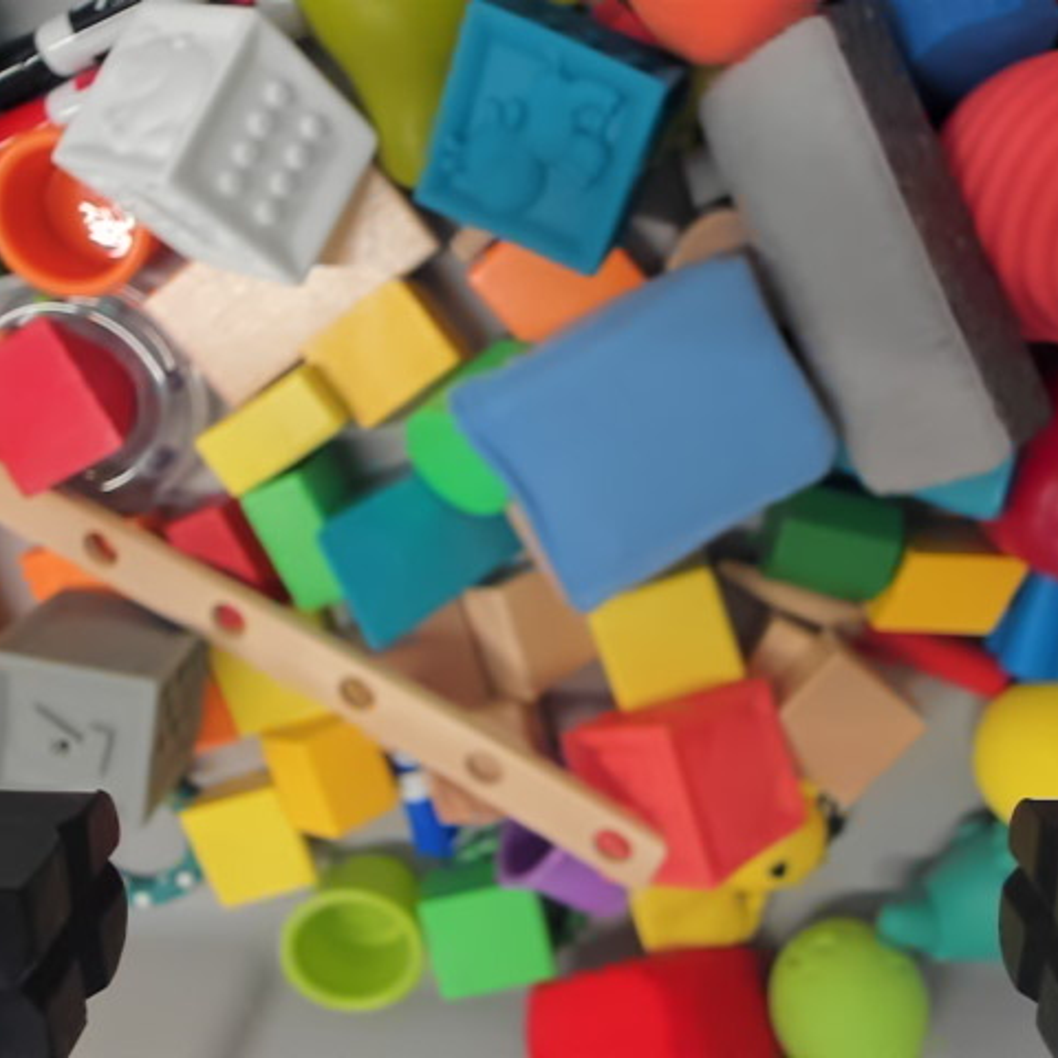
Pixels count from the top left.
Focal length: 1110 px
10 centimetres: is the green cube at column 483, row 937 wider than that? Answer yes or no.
No.

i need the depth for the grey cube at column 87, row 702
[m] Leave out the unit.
0.361

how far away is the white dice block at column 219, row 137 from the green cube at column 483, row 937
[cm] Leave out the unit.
30.5

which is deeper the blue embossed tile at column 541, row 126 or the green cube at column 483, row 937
green cube

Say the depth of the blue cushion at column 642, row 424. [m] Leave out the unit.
0.331

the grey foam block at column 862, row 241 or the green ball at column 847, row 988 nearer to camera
grey foam block

